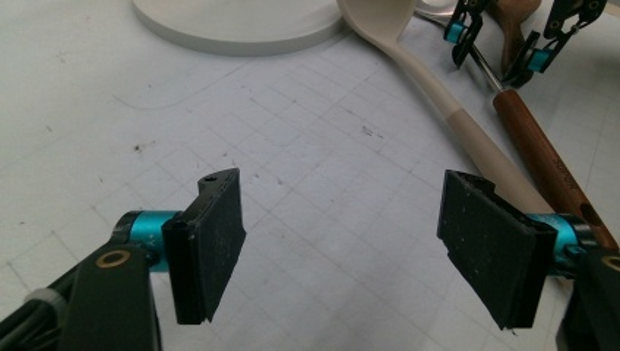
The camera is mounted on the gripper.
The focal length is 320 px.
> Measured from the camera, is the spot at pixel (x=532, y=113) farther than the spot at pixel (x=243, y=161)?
Yes.
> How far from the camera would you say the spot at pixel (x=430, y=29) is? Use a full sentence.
By my estimate, the spot at pixel (x=430, y=29) is 31.3 centimeters from the camera.
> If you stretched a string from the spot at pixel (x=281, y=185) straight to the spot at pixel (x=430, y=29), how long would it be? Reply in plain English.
Straight-line distance, the spot at pixel (x=281, y=185) to the spot at pixel (x=430, y=29): 23.9 centimeters.
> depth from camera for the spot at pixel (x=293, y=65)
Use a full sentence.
The spot at pixel (x=293, y=65) appears at a camera distance of 25.5 centimeters.
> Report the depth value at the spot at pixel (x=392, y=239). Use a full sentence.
The distance between the lens and the spot at pixel (x=392, y=239) is 17.1 centimeters.
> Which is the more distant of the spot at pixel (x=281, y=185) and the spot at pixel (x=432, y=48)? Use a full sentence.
Of the pair the spot at pixel (x=281, y=185) and the spot at pixel (x=432, y=48), the one farther out is the spot at pixel (x=432, y=48).
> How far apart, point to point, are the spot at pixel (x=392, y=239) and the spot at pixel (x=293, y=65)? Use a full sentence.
The distance of the spot at pixel (x=392, y=239) from the spot at pixel (x=293, y=65) is about 16.0 centimeters.
